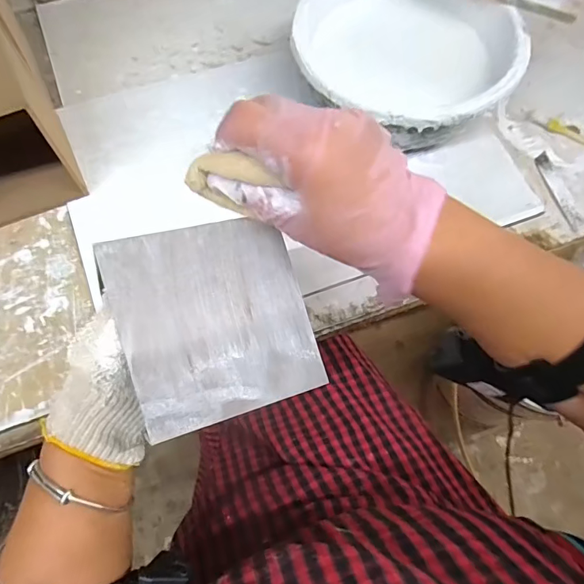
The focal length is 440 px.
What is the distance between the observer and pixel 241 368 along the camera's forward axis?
24.8 centimetres

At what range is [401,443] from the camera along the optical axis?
0.421m

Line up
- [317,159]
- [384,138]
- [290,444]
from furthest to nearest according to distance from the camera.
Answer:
[290,444], [384,138], [317,159]

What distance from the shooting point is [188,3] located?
58.6 cm

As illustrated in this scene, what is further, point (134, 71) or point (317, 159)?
point (134, 71)

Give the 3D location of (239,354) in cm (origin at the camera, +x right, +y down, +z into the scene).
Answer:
(-3.0, 3.7, 25.0)

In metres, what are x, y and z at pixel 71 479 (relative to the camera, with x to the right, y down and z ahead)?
(-0.128, 0.109, 0.242)

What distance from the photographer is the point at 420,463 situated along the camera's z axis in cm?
40.7

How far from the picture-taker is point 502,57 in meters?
0.483

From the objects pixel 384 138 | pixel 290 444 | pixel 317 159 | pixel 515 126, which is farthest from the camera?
pixel 515 126

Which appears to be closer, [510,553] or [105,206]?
[510,553]

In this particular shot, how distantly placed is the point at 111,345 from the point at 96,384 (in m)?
0.023

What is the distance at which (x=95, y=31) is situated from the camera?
1.832 ft

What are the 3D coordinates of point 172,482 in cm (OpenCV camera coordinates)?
(-27.6, 44.1, 97.0)

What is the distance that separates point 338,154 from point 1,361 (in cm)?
34.2

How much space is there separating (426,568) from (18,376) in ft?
1.148

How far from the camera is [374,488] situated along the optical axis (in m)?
0.368

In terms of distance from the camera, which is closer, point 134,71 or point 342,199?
point 342,199

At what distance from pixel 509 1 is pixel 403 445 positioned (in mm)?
444

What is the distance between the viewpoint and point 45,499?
0.789 ft

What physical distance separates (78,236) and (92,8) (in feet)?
1.055

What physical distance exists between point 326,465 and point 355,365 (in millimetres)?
114

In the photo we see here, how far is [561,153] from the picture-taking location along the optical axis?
516mm
